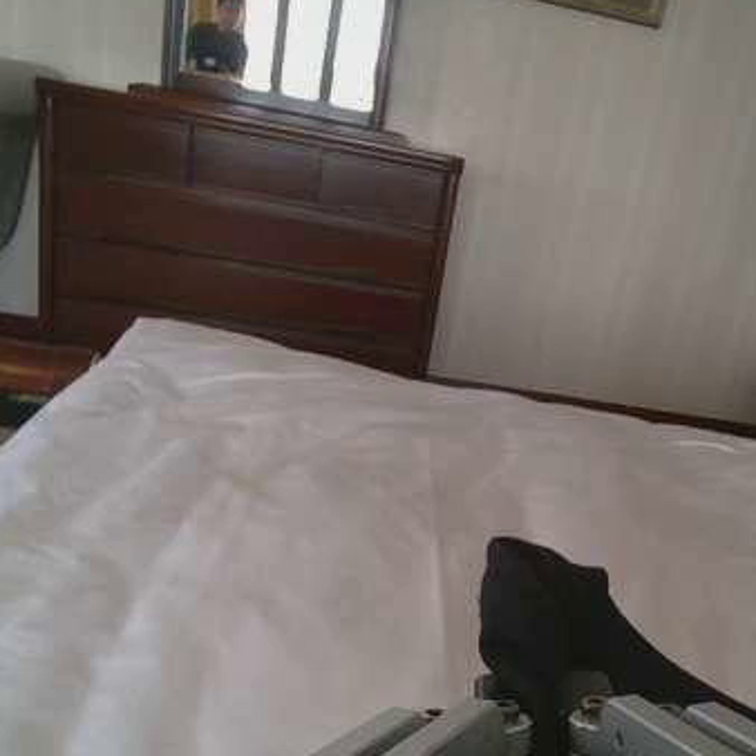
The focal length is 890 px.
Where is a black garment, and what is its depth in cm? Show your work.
Location: (211, 50)
Edges: (186, 41), (245, 56)
Span in pixels = sqrt((245 - 186)**2 + (56 - 41)**2) = 61 px
Real span ~ 18.0 cm
Depth = focal length * real span / span in pixels = 890 * 18.0 / 61 = 262.6 cm
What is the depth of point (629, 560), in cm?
81.2
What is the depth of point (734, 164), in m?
3.124
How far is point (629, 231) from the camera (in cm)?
316.6
